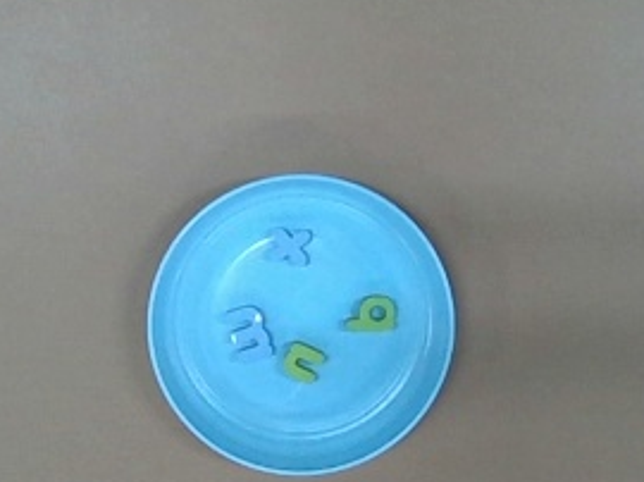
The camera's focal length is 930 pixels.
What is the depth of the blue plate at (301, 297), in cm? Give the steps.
Physical span ~ 20.0 cm
Edges: (149, 324), (454, 324)
Span in pixels = 454 - 149 = 305 px
Depth = focal length * physical span / span in pixels = 930 * 20.0 / 305 = 61.0 cm
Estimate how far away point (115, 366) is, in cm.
63.0
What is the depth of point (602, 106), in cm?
61.6
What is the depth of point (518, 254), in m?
0.626
